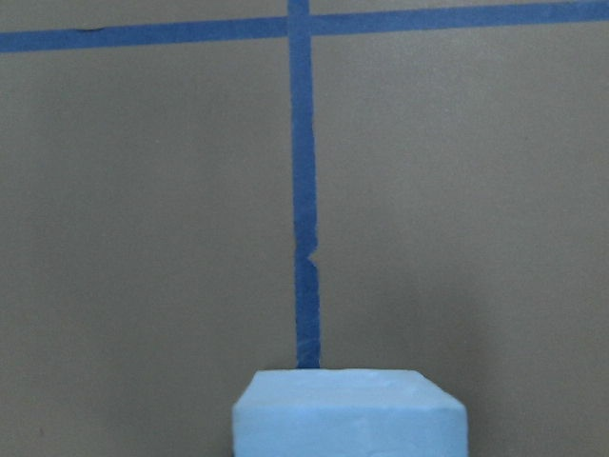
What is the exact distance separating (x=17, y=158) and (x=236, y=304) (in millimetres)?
116

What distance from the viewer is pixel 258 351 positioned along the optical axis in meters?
0.177

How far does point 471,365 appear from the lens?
0.173 metres

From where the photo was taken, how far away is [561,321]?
0.174 metres

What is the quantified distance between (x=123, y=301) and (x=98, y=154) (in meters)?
0.064

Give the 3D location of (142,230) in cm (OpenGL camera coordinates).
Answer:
(-6.9, -0.2, -18.5)

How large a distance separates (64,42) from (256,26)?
88 mm

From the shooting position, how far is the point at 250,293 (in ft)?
0.591

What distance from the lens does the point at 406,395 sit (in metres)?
0.132

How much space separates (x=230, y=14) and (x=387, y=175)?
3.99 inches

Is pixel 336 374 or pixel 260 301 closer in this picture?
pixel 336 374

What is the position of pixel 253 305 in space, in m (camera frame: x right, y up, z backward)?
(-0.021, -0.032, -0.179)

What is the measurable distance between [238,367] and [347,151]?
10.0cm

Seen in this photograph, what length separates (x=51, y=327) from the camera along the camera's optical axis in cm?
18.1

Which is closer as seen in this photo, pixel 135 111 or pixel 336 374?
pixel 336 374

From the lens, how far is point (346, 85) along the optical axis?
7.52 inches

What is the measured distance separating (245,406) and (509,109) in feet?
0.519

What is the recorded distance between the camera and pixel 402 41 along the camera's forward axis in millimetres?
193

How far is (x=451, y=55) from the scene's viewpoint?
0.191m

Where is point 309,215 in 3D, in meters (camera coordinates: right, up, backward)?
(0.002, 0.005, -0.184)
